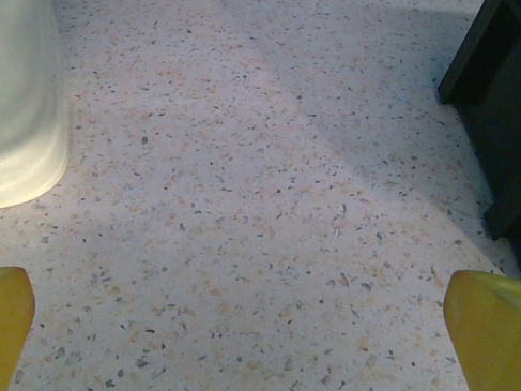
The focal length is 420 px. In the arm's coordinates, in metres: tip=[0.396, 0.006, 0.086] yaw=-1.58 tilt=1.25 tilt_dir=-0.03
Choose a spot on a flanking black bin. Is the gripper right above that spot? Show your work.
Flanking black bin: at (507, 81)
Spot straight below the gripper: (224, 384)
Gap right in the picture ≈ 0.131 m
Gap up in the picture ≈ 0.119 m
Picture right, in the arm's axes = (cos(yaw), sin(yaw)) = (cos(-1.58), sin(-1.58)) = (-0.009, -1.000)
Picture up, in the arm's axes = (-sin(yaw), cos(yaw)) = (1.000, -0.009)
Move = gap right × picture right + gap up × picture up = 0.131 × (-0.009, -1.000) + 0.119 × (1.000, -0.009) = (0.118, -0.132) m
Target = tip + move = (0.396, 0.006) + (0.118, -0.132) = (0.514, -0.126) m
Distance to move = √(0.118² + (-0.132)²) = 0.177 m
Lined up (within 0.02 m)? 0.177 ≥ 0.02, so no
